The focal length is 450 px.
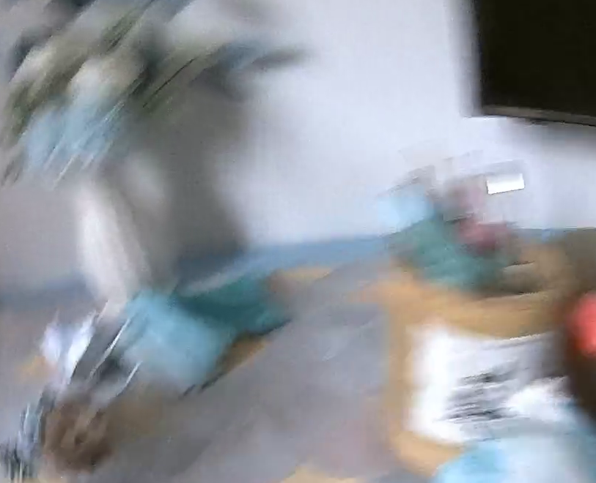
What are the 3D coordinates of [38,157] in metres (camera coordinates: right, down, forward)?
(-0.209, -0.083, 0.330)

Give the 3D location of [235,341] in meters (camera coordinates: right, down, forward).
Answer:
(-0.050, 0.080, 0.353)

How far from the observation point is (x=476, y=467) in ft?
0.57

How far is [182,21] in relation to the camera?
0.41 meters

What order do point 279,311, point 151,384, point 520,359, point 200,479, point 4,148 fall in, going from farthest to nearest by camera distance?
point 4,148 → point 279,311 → point 151,384 → point 200,479 → point 520,359

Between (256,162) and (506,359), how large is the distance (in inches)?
14.19

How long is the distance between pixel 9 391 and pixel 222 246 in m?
0.28

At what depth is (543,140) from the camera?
452 millimetres

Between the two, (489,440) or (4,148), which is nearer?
(489,440)

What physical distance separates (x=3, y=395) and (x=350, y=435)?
1.019ft

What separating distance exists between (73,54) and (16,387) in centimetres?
30.3

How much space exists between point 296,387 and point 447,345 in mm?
152

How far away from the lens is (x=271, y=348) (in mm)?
342

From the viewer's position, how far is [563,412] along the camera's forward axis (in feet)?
0.56

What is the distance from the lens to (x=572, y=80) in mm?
335

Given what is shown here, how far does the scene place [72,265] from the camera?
0.52 meters

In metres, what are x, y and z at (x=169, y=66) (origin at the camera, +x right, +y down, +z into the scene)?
(-0.111, -0.170, 0.392)

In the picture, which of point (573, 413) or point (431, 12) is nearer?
point (573, 413)

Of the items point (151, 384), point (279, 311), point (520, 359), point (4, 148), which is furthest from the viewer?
point (4, 148)

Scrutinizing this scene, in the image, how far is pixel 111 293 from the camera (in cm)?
40.3

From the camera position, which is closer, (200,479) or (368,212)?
(200,479)

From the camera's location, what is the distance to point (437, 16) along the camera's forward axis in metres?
0.40

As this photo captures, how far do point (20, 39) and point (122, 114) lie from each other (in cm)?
20.6
